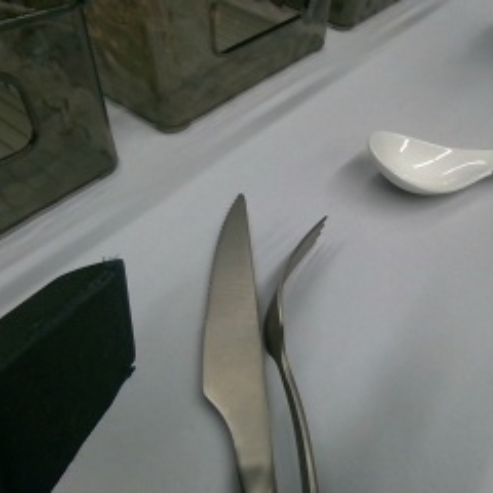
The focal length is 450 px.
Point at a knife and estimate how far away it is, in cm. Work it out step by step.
Position in the image: (233, 374)
Endpoints: (204, 348), (261, 343)
Size in the image = √((261 − 204)² + (348 − 343)²) = 57 px
Real size ≈ 2.0 cm
Depth = focal length × real size / size in the image = 450 × 2.0 / 57 = 15.8 cm
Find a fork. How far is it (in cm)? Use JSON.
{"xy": [274, 327], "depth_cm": 16.3}
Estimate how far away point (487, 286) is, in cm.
19.3
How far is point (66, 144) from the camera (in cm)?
18.5
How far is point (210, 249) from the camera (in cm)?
19.1
